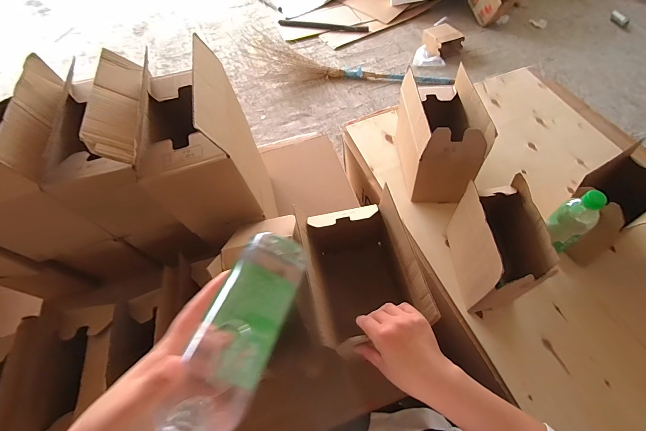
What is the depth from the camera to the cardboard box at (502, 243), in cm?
61.4
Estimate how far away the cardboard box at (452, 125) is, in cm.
74.7
